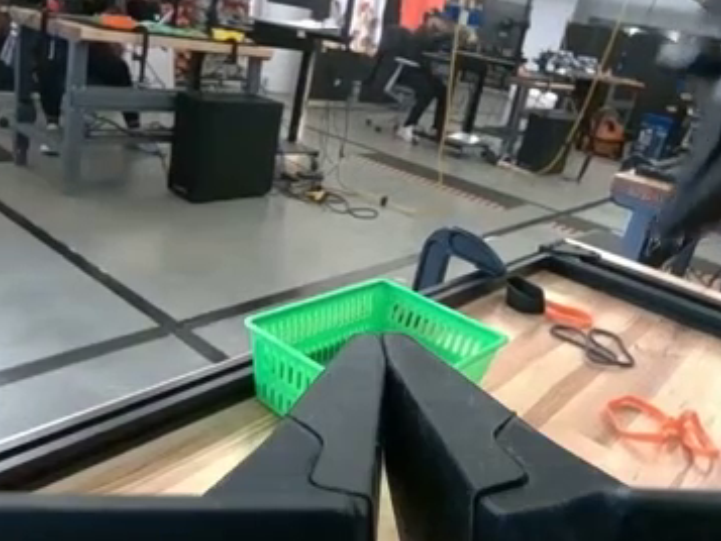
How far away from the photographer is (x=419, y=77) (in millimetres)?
5278

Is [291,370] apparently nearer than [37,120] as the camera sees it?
Yes

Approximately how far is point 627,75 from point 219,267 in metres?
3.654

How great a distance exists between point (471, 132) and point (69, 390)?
440.1 cm

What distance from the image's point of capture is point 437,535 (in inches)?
2.90

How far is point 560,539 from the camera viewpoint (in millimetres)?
46

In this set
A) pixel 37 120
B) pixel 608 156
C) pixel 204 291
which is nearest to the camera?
pixel 204 291

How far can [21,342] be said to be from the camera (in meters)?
2.003

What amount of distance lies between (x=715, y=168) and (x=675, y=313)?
44.4 cm

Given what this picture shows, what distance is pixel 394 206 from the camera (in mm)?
4307

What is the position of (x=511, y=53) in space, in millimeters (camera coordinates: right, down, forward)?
(1179, -1699, 5126)

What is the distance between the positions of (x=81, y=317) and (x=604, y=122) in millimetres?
4382

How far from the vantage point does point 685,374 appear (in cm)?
60.4

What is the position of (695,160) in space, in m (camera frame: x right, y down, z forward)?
(0.176, -0.058, 0.351)

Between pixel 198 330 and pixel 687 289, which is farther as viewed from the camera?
pixel 198 330

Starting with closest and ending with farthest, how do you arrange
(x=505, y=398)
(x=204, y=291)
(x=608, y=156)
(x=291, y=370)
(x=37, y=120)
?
1. (x=291, y=370)
2. (x=505, y=398)
3. (x=204, y=291)
4. (x=37, y=120)
5. (x=608, y=156)

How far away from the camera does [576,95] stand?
5.218 metres

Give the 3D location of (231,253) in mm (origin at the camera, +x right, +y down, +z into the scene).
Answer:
(-609, -82, 3052)

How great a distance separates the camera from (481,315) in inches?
25.01

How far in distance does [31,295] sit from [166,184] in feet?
5.370

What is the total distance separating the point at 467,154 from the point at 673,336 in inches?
201.44

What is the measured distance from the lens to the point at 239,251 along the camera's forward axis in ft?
10.162

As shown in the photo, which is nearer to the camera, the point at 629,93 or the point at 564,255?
the point at 564,255
